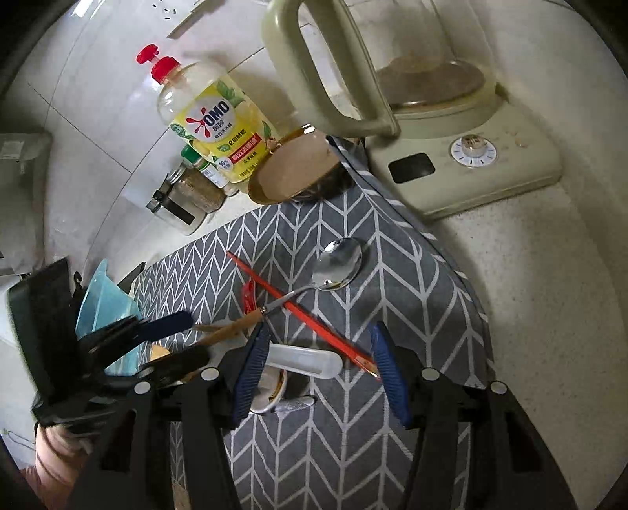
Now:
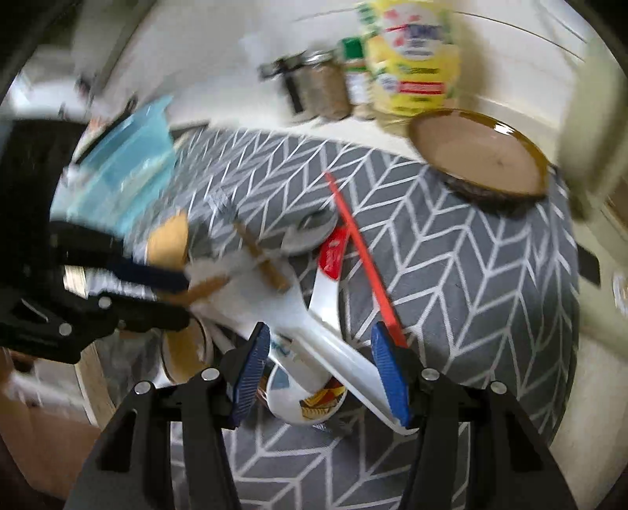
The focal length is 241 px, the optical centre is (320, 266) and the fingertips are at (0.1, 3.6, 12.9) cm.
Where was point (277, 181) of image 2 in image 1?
[203, 278]
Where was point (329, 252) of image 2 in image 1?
[247, 300]
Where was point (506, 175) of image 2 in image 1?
[334, 159]
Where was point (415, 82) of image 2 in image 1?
[238, 149]
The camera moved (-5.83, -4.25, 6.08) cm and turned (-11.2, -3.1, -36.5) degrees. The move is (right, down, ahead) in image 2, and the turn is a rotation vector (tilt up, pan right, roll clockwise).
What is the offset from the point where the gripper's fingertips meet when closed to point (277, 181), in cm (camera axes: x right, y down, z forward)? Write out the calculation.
In image 1: (203, 278)
Lens distortion: too large to triangulate
Depth ≈ 22.7 cm
Right of the camera ≈ -4.2 cm
Down from the camera ≈ -8.5 cm
From the fingertips = (right, down, depth) - fingertips = (-4.2, -8.5, 22.7) - (0.1, 3.6, 12.9) = (-4.3, -12.1, 9.8) cm
Would the fingertips close on that exact spot? no
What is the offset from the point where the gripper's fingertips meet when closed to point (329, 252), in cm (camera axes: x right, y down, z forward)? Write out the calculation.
In image 1: (247, 300)
Lens distortion: too large to triangulate
Depth ≈ 16.3 cm
Right of the camera = (x - centre x) * depth / focal length = (329 - 320) * 16.3 / 241 = 0.6 cm
Down from the camera = (y - centre y) * depth / focal length = (252 - 266) * 16.3 / 241 = -0.9 cm
From the fingertips = (right, down, depth) - fingertips = (0.6, -0.9, 16.3) - (0.1, 3.6, 12.9) = (0.5, -4.5, 3.4) cm
Would the fingertips close on that exact spot? no
